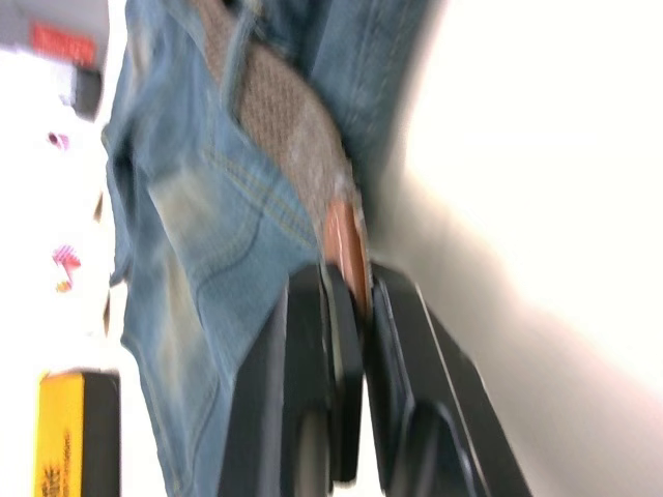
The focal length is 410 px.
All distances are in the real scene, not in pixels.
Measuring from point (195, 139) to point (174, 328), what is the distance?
12.9cm

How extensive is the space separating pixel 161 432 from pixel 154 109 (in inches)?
9.52

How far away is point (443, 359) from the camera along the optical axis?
0.062 m

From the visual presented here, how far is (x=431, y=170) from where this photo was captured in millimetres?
103

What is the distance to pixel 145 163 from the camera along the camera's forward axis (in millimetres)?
319

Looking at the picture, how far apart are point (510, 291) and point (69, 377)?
1.589 feet

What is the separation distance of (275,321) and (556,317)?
0.056 m

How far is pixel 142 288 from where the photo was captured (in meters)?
0.343

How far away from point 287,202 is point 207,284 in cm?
6.8

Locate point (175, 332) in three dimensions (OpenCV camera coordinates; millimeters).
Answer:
(-105, 58, 277)

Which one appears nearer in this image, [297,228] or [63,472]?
[297,228]

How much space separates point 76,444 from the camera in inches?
16.47

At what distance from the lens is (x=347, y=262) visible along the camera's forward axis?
0.258 feet

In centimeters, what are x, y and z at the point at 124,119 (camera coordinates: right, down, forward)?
(-17.1, -10.7, 33.7)

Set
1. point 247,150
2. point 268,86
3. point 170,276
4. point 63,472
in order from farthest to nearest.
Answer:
point 63,472 → point 170,276 → point 247,150 → point 268,86

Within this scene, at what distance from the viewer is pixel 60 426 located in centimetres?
41.6

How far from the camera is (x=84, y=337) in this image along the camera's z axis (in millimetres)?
568

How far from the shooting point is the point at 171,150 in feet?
0.946

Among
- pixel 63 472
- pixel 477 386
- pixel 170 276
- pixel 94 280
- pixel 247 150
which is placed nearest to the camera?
pixel 477 386

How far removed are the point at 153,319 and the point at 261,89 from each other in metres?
0.251

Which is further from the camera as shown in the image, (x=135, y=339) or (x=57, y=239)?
(x=57, y=239)

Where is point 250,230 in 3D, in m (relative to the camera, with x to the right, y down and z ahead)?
(-0.033, -0.007, 0.168)

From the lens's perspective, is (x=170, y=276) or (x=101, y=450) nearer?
(x=170, y=276)
